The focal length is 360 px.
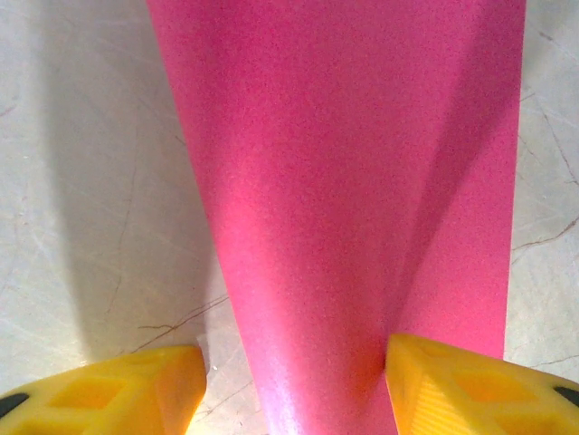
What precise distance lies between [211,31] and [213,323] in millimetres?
64

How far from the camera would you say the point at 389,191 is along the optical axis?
0.086m

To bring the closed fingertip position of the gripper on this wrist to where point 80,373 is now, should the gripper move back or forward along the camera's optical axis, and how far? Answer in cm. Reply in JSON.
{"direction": "back", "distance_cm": 2.2}

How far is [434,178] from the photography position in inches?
3.52

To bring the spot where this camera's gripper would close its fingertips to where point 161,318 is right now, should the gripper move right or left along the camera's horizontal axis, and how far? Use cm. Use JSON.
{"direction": "left", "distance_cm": 2.9}

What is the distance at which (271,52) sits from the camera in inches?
2.69

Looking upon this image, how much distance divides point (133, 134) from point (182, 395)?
0.061m

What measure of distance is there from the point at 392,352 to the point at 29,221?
85 millimetres

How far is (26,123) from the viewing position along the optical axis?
0.063 metres

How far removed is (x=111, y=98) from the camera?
65 millimetres

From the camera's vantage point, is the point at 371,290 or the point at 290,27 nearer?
the point at 290,27

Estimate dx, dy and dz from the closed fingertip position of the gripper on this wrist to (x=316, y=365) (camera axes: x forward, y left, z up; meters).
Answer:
(0.001, -0.008, -0.003)

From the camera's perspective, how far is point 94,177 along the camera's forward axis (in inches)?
2.70

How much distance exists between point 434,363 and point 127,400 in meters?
0.059

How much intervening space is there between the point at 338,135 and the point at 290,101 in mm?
13

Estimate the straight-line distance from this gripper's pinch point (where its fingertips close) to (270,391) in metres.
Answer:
0.014

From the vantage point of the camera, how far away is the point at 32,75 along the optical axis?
6.1 cm

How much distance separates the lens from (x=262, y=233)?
0.259 feet

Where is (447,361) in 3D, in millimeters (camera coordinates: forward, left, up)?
(74, -34, -30)

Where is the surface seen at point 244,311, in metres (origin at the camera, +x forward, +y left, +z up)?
(0.087, 0.010, -0.023)

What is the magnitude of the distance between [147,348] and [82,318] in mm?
16

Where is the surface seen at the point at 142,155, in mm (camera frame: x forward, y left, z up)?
(70, 28, 12)

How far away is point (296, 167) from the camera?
7.7 centimetres

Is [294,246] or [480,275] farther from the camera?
[480,275]
